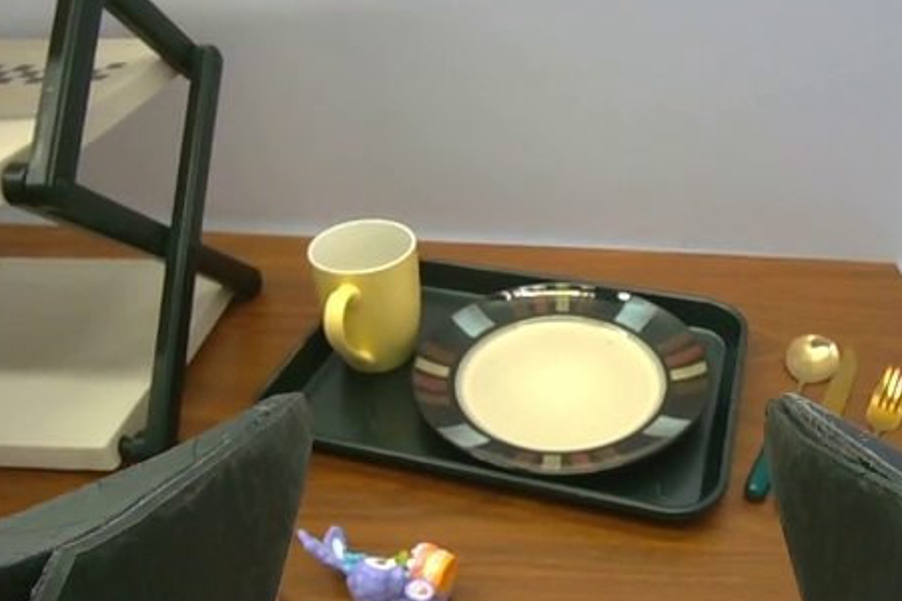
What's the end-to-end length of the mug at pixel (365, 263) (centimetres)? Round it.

Probably 12cm.

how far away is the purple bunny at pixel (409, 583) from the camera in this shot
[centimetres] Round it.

About 43cm.

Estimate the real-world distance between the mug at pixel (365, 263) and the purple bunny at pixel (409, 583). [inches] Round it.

I get 11in.

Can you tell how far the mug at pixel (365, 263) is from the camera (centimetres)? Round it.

Estimated at 62cm.

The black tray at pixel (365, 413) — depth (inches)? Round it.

Maybe 23in.

